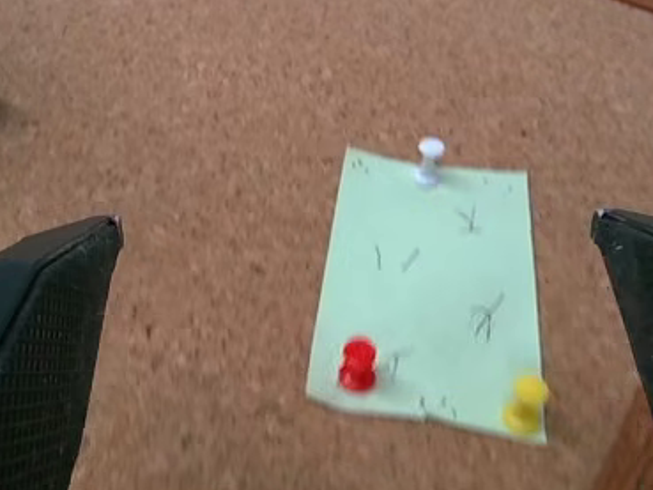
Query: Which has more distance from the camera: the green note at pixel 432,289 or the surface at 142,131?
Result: The surface at 142,131 is further.
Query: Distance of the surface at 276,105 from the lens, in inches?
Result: It's roughly 8 in from the lens.
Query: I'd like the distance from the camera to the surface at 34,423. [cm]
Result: Its depth is about 7 cm.
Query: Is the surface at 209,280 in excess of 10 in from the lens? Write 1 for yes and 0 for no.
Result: 0
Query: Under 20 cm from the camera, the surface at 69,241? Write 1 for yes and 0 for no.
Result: 1
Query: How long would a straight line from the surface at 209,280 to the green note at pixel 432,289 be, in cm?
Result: About 5 cm, straight-line.
